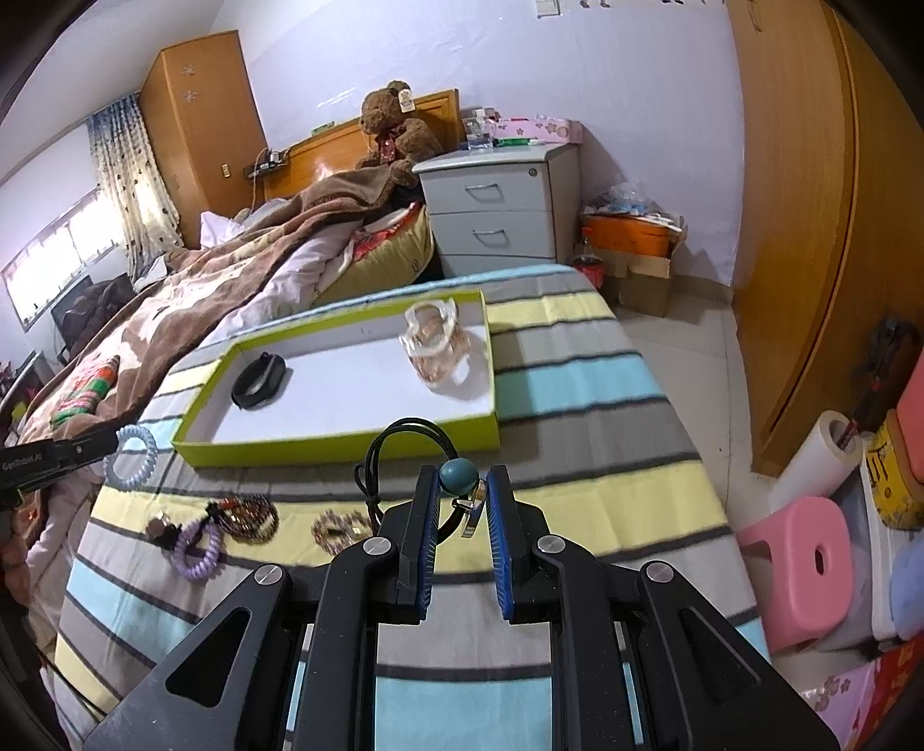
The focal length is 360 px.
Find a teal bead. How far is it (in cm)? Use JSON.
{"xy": [457, 475], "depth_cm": 12.0}
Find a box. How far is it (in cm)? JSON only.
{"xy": [547, 129], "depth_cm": 89.1}
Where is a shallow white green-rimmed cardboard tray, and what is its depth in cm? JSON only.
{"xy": [351, 379], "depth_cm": 29.4}
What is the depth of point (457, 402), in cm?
25.1
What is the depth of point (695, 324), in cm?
101.9
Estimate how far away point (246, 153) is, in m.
1.55
